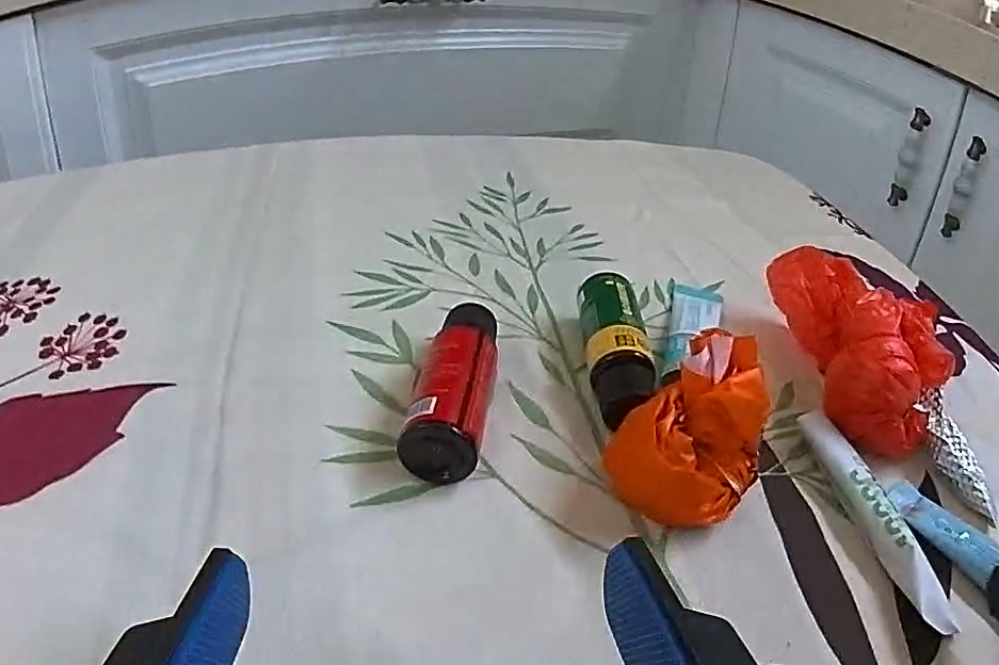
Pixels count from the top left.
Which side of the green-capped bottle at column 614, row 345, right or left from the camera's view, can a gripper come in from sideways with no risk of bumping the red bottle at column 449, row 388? Right
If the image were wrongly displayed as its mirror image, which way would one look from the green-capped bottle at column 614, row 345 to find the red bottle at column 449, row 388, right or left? Right
